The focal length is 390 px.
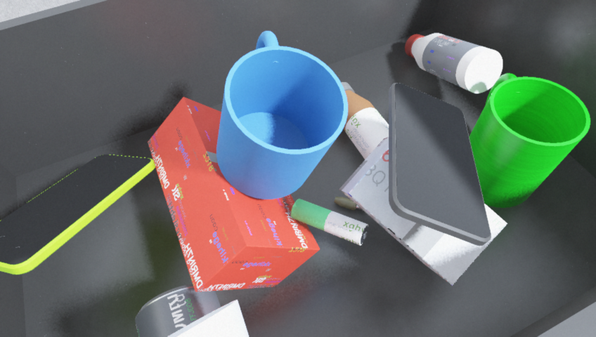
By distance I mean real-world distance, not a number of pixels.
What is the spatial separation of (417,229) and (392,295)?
8.7cm

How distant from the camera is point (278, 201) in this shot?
13.69 inches

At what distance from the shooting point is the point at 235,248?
0.909 feet

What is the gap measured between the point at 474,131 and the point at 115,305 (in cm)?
37.9

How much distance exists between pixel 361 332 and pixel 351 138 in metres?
0.201

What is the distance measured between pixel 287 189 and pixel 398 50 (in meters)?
0.337

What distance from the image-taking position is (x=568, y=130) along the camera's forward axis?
13.93 inches

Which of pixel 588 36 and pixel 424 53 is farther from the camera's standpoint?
pixel 424 53

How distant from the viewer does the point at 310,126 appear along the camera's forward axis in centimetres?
32.3

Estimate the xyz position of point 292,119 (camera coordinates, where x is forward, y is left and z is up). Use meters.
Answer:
(0.337, 0.005, 0.043)

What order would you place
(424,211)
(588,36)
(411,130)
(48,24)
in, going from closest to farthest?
1. (424,211)
2. (411,130)
3. (48,24)
4. (588,36)

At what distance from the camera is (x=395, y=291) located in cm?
35.7

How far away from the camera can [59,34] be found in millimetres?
351

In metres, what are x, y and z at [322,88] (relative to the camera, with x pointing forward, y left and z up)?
(0.283, -0.018, 0.058)

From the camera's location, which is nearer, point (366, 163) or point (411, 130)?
point (411, 130)

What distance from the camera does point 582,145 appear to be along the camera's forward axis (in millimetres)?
416

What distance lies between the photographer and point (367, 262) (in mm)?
374
